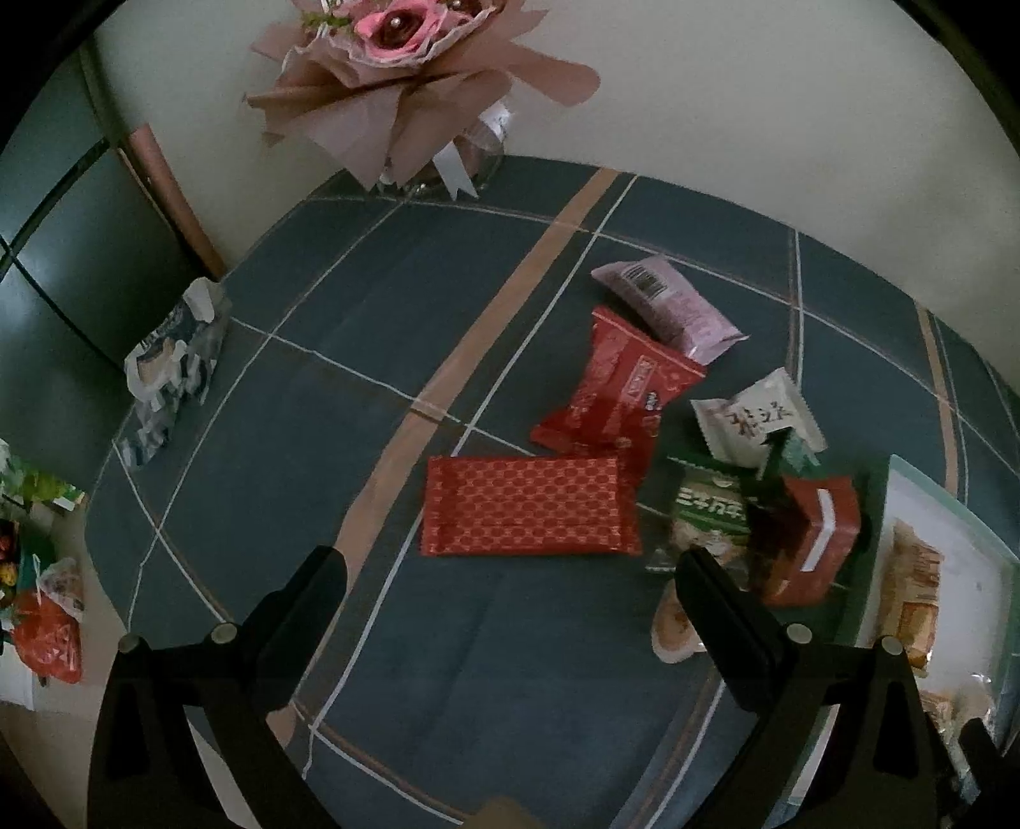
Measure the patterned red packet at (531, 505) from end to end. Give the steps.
True size ≈ 11.7 cm
Opposite edges: (424, 506), (635, 505)
Size in pixels = √((635 − 424)² + (506 − 505)²) = 211 px
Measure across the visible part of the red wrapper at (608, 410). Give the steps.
True size ≈ 7.7 cm
Opposite edges: (582, 454), (651, 340)
Size in pixels = √((651 − 582)² + (454 − 340)²) = 133 px
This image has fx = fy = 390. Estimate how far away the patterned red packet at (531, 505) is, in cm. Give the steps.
Depth = focal length × true size / size in pixels = 390 × 11.7 / 211 = 21.6 cm
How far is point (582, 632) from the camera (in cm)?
18.4
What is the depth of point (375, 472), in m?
0.238
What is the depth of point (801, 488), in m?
0.146
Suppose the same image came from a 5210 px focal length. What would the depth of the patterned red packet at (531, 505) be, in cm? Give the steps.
Depth = focal length × true size / size in pixels = 5210 × 11.7 / 211 = 288.9 cm
